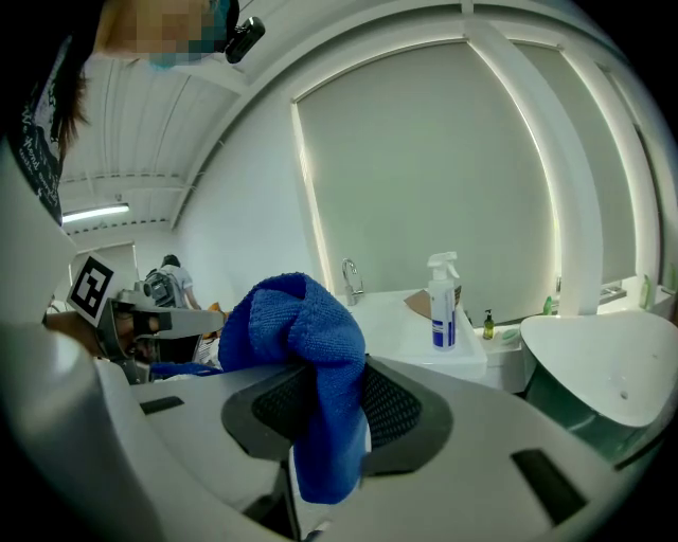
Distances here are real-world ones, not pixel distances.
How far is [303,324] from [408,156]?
1113 mm

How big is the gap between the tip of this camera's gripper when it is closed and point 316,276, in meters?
0.978

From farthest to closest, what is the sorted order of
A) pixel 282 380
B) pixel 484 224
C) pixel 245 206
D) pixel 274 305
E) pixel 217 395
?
1. pixel 245 206
2. pixel 484 224
3. pixel 274 305
4. pixel 282 380
5. pixel 217 395

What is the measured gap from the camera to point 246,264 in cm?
141.0

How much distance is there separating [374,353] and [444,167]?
1019mm

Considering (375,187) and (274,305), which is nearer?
(274,305)

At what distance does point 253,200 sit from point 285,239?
21.60 inches

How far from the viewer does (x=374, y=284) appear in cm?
103.7

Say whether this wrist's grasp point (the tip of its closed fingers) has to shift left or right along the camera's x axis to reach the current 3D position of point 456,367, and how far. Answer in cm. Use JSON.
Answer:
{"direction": "right", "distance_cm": 26.2}

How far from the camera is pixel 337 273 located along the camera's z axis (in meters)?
1.141

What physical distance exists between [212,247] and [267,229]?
1.170 metres

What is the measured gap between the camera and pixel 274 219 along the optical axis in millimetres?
1152

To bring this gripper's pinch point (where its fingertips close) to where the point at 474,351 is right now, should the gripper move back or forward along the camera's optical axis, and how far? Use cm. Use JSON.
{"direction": "forward", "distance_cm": 17.4}

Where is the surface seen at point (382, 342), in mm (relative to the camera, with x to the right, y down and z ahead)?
(136, 200, 461)

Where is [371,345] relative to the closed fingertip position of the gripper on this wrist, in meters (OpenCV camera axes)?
(0.107, 0.155, 0.353)

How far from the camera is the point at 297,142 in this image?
3.315ft

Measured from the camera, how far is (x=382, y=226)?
0.941 meters

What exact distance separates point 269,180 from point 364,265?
1023mm

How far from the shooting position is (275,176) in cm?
109.5

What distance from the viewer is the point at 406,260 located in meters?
0.921

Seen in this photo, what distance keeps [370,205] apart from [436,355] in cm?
89.0

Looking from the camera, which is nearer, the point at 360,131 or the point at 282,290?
the point at 282,290

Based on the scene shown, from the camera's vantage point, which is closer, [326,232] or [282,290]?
[282,290]

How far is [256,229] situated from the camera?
1.263 metres

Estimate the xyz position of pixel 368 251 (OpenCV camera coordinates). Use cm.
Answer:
(19.1, -16.5, 101.4)

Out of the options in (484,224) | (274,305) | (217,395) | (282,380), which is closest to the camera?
(217,395)

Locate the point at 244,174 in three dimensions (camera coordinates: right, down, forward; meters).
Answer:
(-0.914, -1.000, 1.267)
